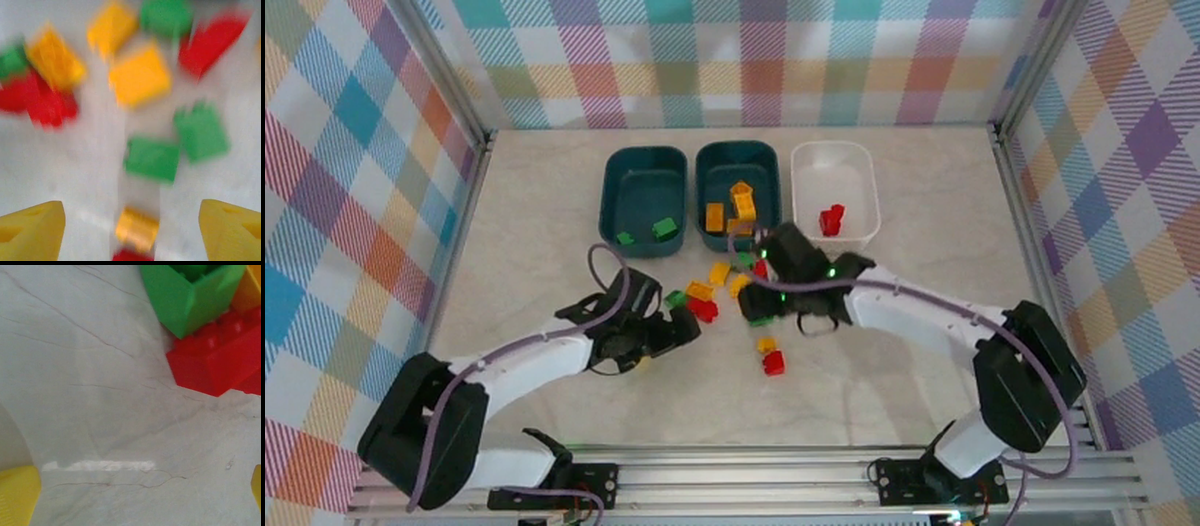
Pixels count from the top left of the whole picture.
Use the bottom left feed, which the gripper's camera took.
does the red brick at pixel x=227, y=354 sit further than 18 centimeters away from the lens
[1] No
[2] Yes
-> 1
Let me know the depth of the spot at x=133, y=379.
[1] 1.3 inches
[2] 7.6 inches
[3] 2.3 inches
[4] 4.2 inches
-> 4
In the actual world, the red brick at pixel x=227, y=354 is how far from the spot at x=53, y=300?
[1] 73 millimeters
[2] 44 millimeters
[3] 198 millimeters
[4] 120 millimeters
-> 1
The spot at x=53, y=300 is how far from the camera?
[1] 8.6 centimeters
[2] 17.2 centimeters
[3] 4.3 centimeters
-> 1
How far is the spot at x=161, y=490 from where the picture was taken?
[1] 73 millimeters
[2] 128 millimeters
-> 2
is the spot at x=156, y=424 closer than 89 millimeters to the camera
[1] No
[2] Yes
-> 1
